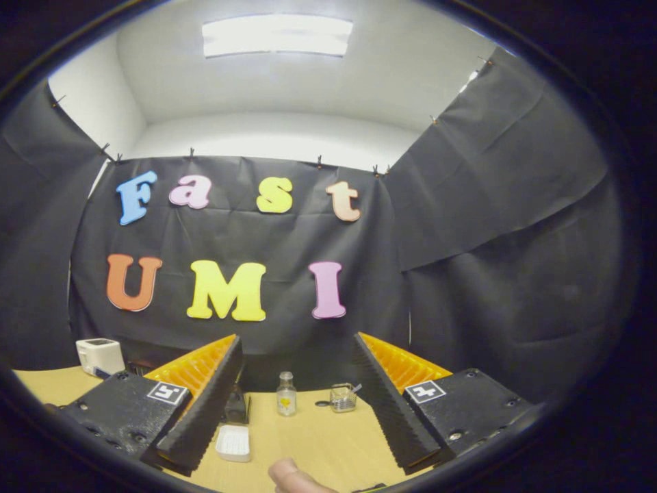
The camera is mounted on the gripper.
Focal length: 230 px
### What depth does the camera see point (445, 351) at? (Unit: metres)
0.738 meters

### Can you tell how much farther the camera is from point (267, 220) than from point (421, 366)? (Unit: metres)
0.978 meters

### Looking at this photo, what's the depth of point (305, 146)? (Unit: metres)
1.953 meters

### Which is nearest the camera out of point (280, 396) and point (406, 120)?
Point (280, 396)

